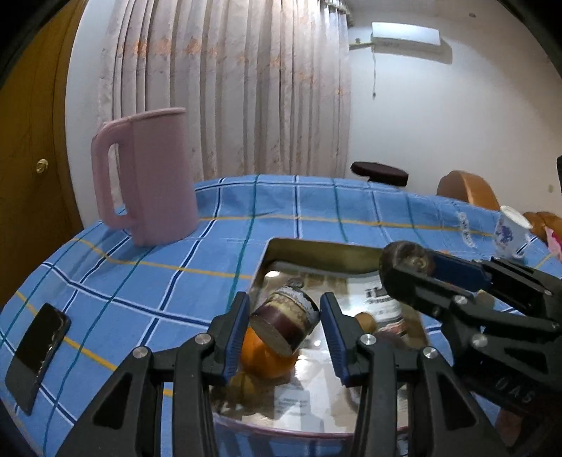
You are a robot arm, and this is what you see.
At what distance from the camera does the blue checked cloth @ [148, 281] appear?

23.3 centimetres

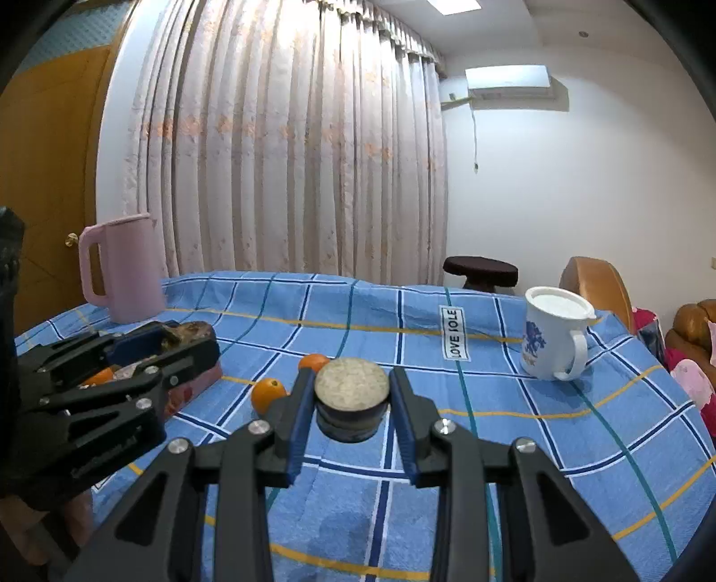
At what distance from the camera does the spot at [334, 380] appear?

11.5 centimetres

